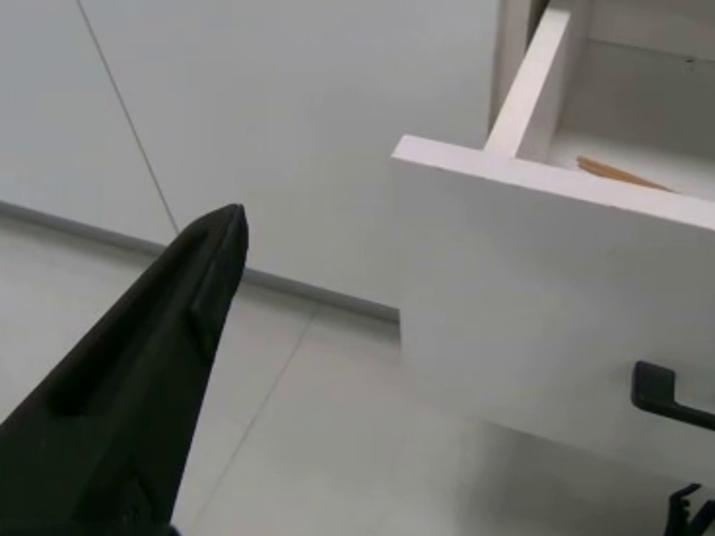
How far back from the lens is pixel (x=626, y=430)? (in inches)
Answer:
I'd say 14.3 in.
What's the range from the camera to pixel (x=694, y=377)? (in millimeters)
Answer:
Roughly 300 mm from the viewpoint.
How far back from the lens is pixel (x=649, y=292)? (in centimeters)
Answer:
The depth is 26.8 cm.
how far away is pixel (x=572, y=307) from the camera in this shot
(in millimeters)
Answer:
Estimated at 296 mm.
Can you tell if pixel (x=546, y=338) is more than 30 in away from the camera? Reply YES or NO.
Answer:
NO
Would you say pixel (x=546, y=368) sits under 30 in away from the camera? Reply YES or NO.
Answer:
YES
